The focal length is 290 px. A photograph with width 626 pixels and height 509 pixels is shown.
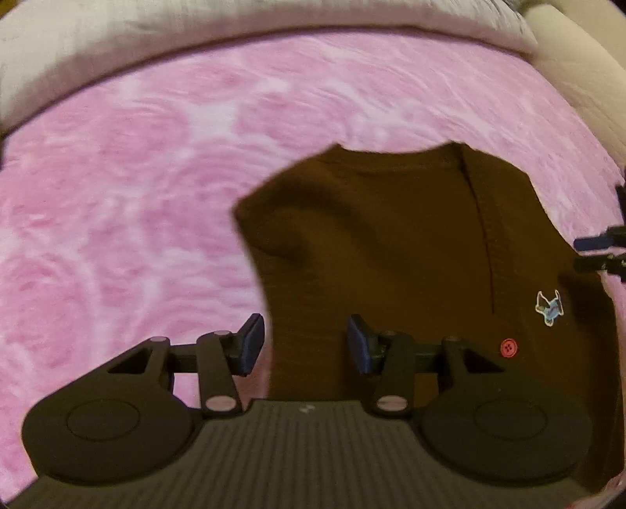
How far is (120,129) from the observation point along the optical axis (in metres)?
0.24

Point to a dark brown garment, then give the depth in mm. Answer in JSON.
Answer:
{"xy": [391, 251], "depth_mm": 220}

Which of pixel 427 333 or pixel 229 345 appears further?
pixel 427 333

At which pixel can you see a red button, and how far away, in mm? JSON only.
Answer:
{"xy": [509, 347], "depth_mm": 198}

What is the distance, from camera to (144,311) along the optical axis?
0.18 metres

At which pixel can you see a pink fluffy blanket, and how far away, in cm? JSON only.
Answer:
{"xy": [137, 196], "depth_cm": 21.1}

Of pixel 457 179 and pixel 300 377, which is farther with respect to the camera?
pixel 457 179

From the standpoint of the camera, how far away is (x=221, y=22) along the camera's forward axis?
295mm

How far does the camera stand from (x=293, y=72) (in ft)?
1.01

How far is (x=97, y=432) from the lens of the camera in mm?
43

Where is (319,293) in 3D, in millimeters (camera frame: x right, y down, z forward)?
(6, 26, 194)

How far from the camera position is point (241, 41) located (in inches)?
13.11

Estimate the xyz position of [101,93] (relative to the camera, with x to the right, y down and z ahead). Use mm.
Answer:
(-266, -203, 260)

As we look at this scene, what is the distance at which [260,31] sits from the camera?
13.45 inches

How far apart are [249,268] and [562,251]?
351mm

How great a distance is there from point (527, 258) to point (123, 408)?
0.33 m

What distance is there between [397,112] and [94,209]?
0.33 m

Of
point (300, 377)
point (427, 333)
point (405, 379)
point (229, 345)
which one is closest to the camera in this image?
point (405, 379)

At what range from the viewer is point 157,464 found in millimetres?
40

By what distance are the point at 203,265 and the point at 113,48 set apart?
32.8 cm
